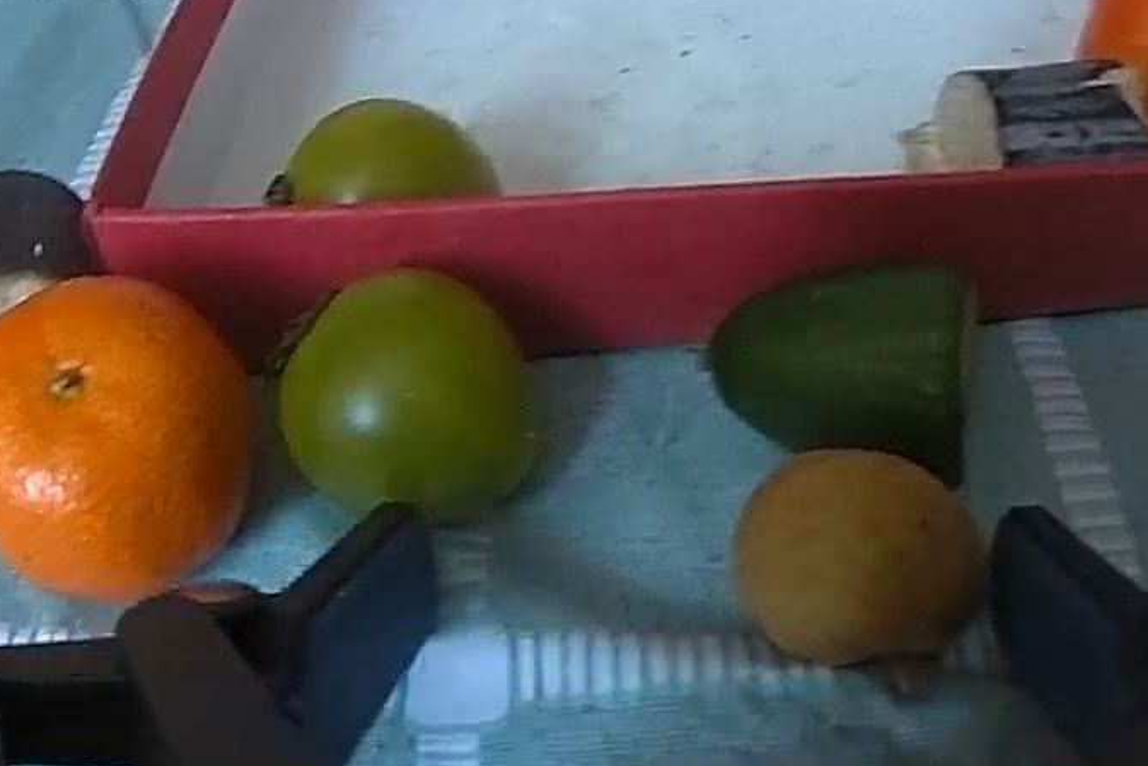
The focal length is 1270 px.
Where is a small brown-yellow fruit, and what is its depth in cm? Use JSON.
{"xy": [860, 558], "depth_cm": 13.6}
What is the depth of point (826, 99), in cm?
24.6
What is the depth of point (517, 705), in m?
0.142
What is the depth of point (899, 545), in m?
0.136
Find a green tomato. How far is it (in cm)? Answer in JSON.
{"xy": [406, 396], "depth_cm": 15.2}
